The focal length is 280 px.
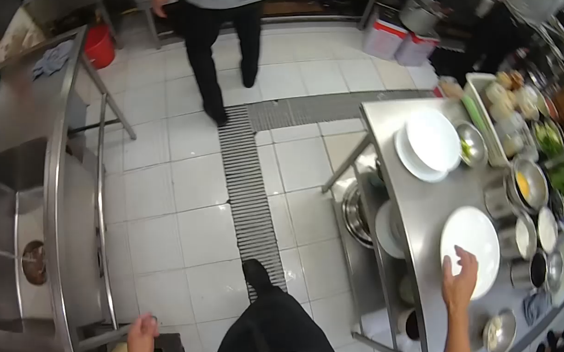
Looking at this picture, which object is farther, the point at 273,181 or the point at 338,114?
the point at 338,114

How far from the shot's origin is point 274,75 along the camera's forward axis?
171.6 centimetres

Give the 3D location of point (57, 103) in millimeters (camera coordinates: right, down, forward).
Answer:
(-694, -236, 660)

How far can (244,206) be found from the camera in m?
1.46

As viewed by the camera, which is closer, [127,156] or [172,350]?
[172,350]

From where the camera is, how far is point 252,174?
1.54m

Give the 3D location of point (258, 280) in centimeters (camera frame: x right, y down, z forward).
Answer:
(-11.7, 52.3, 135.6)

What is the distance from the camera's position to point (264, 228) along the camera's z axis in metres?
1.45

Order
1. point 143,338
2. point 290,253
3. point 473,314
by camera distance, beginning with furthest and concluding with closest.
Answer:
1. point 290,253
2. point 473,314
3. point 143,338

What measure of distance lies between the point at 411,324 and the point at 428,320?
0.880 feet

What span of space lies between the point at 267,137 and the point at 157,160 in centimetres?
63.5

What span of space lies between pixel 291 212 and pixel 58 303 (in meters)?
1.17

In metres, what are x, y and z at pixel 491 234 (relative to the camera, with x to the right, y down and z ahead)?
(0.610, 0.159, 0.642)

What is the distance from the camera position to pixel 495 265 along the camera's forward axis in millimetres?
608

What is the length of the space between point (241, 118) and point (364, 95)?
2.733ft

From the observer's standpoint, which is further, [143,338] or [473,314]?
[473,314]

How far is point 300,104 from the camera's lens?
66.85 inches

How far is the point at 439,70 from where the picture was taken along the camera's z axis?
2049 millimetres

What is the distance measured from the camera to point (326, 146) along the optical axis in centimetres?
163.3

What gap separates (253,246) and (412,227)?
0.91m

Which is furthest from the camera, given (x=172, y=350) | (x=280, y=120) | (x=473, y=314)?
(x=280, y=120)

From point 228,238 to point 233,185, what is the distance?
286mm

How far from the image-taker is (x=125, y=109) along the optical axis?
160.8 centimetres
